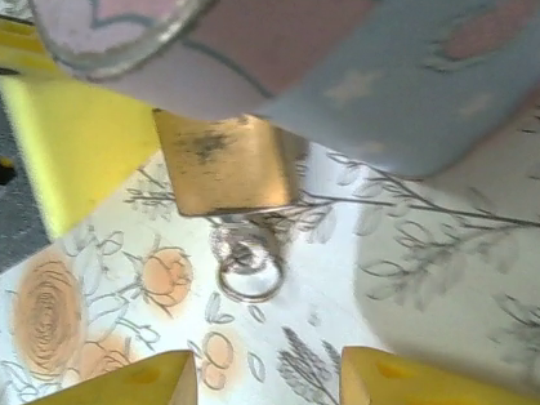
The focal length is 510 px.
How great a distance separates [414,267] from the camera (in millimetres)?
99

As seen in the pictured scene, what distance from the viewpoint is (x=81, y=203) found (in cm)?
10.7

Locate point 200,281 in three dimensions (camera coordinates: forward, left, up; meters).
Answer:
(0.130, 0.018, -0.020)

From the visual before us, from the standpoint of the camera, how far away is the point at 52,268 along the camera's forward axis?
16.8 cm

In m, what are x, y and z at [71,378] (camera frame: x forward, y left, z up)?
(0.155, 0.061, -0.054)

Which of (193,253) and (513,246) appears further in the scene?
(193,253)

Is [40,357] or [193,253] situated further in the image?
[40,357]

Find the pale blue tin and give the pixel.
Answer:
[464,27]

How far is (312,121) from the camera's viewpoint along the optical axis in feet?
0.197

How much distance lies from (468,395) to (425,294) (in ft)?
0.086

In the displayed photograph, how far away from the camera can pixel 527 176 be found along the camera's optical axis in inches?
3.49

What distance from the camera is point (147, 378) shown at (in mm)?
81

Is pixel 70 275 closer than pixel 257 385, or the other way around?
pixel 257 385

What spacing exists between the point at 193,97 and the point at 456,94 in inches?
1.66

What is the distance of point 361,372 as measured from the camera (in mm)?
80

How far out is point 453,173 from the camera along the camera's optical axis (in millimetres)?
96
